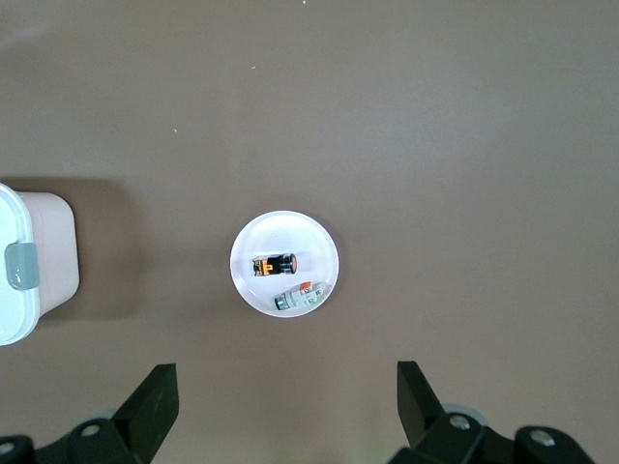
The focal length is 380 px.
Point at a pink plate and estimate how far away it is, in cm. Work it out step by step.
Location: (290, 231)
Endpoints: (230, 264), (338, 264)
Size in the image = 338 - 230 = 108 px
Physical size ~ 18.5 cm
Depth = focal length * physical size / size in the image = 380 * 18.5 / 108 = 65.1 cm
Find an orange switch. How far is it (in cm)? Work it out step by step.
Location: (275, 266)
Endpoints: (254, 266), (296, 263)
Size in the image = sqrt((296 - 254)**2 + (266 - 263)**2) = 42 px
Physical size ~ 7.1 cm
Depth = focal length * physical size / size in the image = 380 * 7.1 / 42 = 64.2 cm
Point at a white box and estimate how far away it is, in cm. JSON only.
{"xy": [44, 232], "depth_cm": 56.2}
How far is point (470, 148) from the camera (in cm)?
61.1
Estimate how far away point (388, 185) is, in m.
0.626
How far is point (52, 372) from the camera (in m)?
0.705
